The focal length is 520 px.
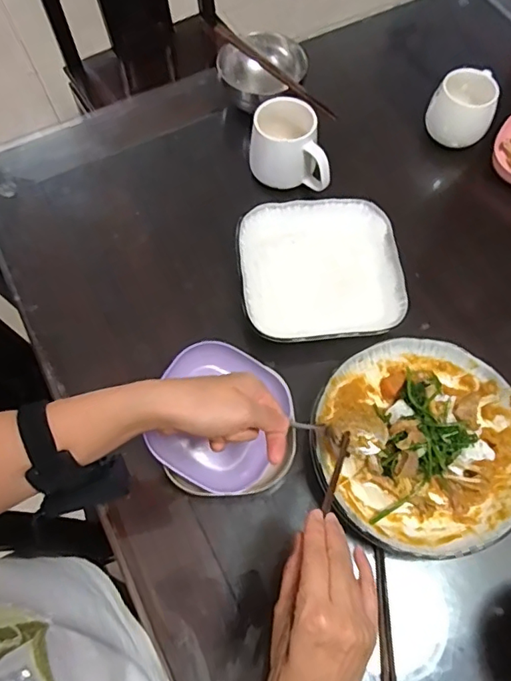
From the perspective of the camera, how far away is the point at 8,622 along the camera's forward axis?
0.286 metres

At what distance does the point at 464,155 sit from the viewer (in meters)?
0.779

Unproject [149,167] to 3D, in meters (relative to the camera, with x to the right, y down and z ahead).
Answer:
(-0.155, -0.251, 0.761)

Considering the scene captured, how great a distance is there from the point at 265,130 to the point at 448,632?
0.616 m

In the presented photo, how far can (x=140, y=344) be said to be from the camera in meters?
0.650

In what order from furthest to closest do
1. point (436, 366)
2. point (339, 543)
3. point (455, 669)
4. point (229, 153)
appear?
point (229, 153), point (436, 366), point (455, 669), point (339, 543)

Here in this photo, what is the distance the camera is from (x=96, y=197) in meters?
0.732

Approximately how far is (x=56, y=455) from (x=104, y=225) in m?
0.420

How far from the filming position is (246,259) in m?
0.652

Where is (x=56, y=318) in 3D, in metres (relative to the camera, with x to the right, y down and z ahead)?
(-0.249, -0.027, 0.656)

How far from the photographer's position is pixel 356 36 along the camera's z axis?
2.991 feet

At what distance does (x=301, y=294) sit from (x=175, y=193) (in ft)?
0.826

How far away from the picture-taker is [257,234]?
26.68 inches

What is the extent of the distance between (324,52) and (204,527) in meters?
0.804

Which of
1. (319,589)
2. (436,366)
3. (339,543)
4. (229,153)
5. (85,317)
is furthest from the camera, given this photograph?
(229,153)

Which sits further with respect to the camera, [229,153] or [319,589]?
[229,153]

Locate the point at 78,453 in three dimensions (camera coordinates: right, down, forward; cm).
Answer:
(-13.2, 8.4, 39.0)

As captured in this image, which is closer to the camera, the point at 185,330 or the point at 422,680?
the point at 422,680

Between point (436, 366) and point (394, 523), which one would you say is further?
point (436, 366)

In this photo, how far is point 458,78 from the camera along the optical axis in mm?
731

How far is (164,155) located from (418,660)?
0.706 m

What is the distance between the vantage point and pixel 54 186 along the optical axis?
736 millimetres

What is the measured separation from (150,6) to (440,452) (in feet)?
4.735
